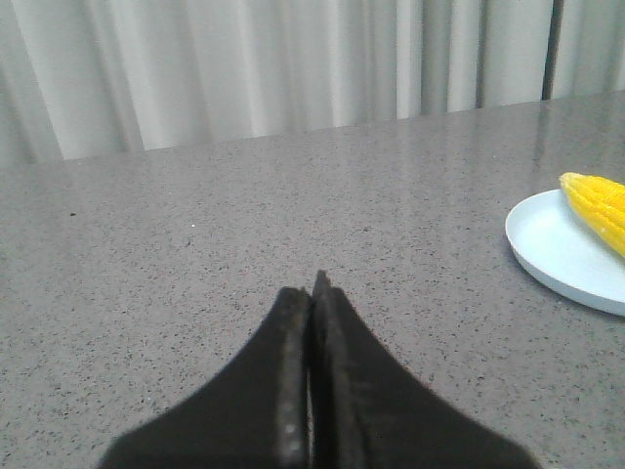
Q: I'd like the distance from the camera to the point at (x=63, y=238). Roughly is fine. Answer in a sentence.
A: From the lens, the point at (x=63, y=238) is about 53 cm away.
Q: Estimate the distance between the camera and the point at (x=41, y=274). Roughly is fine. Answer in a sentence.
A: The z-distance from the camera to the point at (x=41, y=274) is 47 cm.
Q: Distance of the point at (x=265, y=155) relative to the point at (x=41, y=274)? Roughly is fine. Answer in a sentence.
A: The segment joining the point at (x=41, y=274) and the point at (x=265, y=155) has a length of 33 cm.
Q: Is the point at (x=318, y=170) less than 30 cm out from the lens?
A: No
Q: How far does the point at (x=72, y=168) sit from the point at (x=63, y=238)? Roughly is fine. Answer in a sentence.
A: distance from the point at (x=63, y=238) to the point at (x=72, y=168) is roughly 24 cm
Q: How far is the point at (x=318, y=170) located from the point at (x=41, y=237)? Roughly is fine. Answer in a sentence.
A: The segment joining the point at (x=318, y=170) and the point at (x=41, y=237) has a length of 33 cm.
